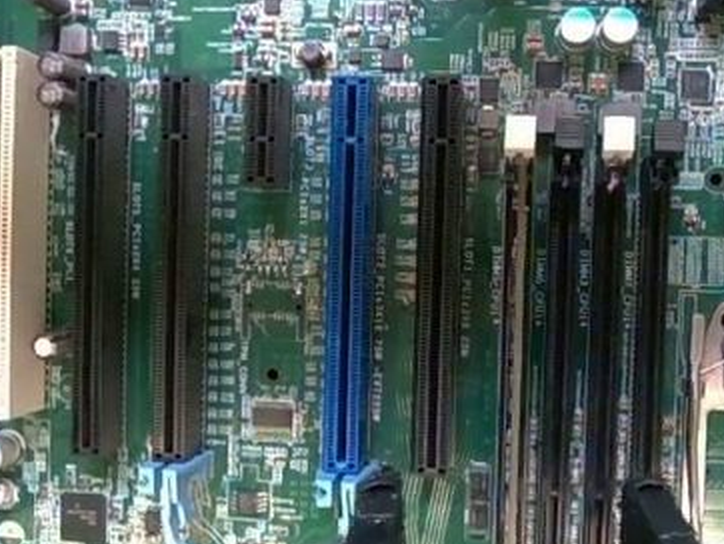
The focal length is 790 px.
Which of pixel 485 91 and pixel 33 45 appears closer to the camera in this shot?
pixel 485 91

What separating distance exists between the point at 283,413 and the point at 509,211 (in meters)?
0.072

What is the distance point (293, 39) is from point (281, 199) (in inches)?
1.51

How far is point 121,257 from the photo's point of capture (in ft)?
0.642

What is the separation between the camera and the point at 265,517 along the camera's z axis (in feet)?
0.633

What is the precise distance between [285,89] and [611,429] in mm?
108

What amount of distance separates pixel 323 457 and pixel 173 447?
35mm

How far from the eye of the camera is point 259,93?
18.2 cm

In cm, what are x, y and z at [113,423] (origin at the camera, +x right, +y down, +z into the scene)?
(-5.9, 3.6, 19.5)

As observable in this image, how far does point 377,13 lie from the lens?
187mm

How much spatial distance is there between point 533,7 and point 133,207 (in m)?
0.107

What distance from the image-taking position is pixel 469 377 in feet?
0.599

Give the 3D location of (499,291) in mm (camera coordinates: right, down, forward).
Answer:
(32, 4, 181)

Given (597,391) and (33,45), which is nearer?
(597,391)

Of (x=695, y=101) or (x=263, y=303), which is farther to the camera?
(x=263, y=303)

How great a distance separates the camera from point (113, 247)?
0.635 ft

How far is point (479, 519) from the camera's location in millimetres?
183

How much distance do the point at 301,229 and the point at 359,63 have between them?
4.2cm

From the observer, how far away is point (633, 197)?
173 mm

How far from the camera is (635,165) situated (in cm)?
17.3

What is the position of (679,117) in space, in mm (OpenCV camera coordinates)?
(72, -36, 174)
